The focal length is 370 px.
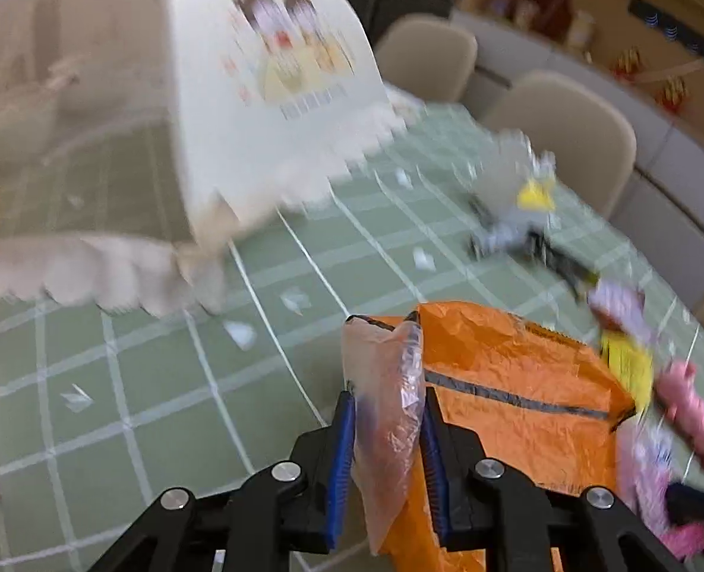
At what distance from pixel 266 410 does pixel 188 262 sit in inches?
3.53

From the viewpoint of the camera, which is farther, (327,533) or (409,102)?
(409,102)

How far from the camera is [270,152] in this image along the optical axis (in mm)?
247

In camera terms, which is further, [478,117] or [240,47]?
[478,117]

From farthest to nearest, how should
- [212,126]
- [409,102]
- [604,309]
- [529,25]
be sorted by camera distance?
[529,25] → [409,102] → [604,309] → [212,126]

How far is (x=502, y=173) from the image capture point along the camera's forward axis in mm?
295

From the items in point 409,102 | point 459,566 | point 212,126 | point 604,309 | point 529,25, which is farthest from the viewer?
point 529,25

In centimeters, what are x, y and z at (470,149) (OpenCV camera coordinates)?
(14.6, -17.5, 42.1)

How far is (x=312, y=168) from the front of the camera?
290 mm

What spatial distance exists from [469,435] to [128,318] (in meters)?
0.183

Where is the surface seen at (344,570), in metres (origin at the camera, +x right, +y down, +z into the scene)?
(-0.006, 0.116, 0.116)

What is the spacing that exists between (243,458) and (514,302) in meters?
0.204

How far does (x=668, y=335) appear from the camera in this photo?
26.2cm

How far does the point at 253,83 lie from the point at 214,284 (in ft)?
0.488

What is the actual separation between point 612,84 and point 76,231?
3.818 ft

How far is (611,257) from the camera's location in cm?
32.8

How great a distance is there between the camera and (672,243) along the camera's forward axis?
0.717 metres

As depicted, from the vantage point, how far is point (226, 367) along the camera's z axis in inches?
6.74

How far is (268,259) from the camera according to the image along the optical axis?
227 mm

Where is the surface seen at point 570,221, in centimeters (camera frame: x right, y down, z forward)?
(24.5, -7.8, 35.6)

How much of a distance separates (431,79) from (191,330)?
1154 millimetres

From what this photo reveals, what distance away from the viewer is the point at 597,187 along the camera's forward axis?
718 millimetres

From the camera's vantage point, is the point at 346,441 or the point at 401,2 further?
the point at 401,2
